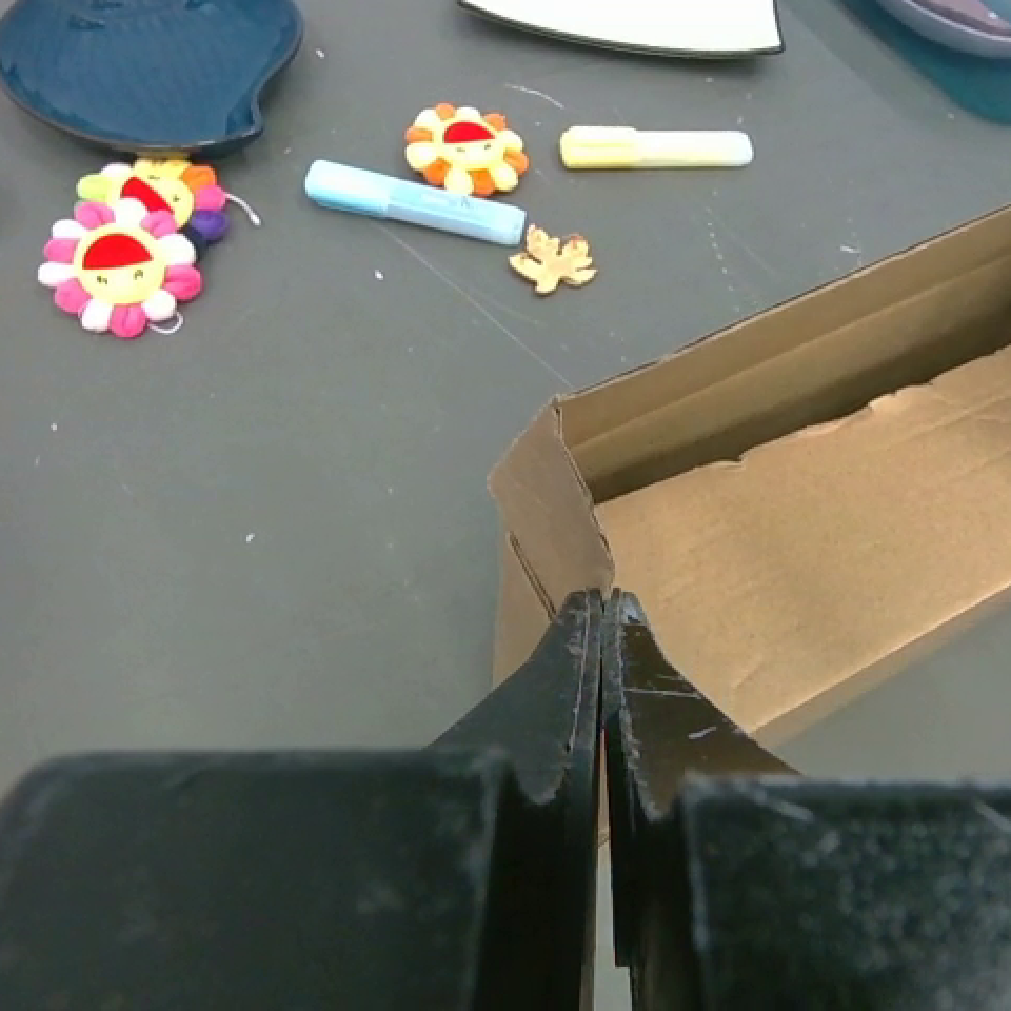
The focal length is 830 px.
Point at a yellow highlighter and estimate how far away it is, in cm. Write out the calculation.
Location: (584, 146)
Opposite edges: (561, 148), (752, 148)
Span in pixels = 752 - 561 = 191 px
Actual span ≈ 11.9 cm
Depth = focal length * actual span / span in pixels = 830 * 11.9 / 191 = 51.7 cm
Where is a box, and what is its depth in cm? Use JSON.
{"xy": [833, 479], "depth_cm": 19.7}
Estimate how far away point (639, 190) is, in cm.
48.8
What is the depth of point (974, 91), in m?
0.573
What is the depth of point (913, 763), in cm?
35.1
